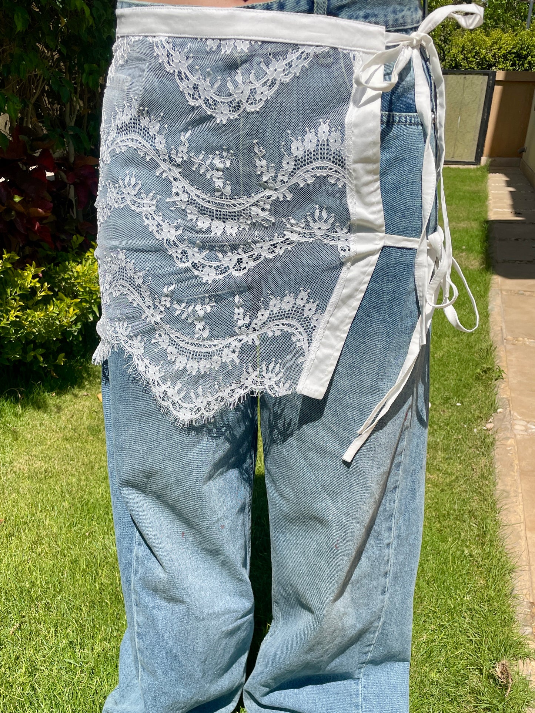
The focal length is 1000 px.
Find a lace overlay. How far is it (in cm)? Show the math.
Location: (220, 217)
Endpoints: (203, 419), (234, 40)
Size in pixels = √((234 − 203)² + (419 − 40)²) = 380 px
Real size ≈ 43.2 cm
Depth = focal length × real size ÷ size in pixels = 1000 × 43.2 ÷ 380 = 113.7 cm
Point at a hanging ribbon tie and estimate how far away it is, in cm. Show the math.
Location: (432, 175)
Endpoints: (350, 460), (436, 10)
Size in pixels = √((436 − 350)² + (460 − 10)²) = 458 px
Real size ≈ 53.5 cm
Depth = focal length × real size ÷ size in pixels = 1000 × 53.5 ÷ 458 = 116.8 cm
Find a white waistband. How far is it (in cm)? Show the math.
Location: (251, 26)
Endpoints: (118, 18), (384, 35)
Size in pixels = √((384 − 118)² + (35 − 18)²) = 267 px
Real size ≈ 28.2 cm
Depth = focal length × real size ÷ size in pixels = 1000 × 28.2 ÷ 267 = 105.6 cm
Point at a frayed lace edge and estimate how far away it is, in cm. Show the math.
Location: (146, 385)
Endpoints: (93, 355), (290, 392)
Size in pixels = √((290 − 93)² + (392 − 355)²) = 200 px
Real size ≈ 24.4 cm
Depth = focal length × real size ÷ size in pixels = 1000 × 24.4 ÷ 200 = 122.0 cm
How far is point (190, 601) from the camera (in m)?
1.289
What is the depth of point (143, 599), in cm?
132.2
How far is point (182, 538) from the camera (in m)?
1.277
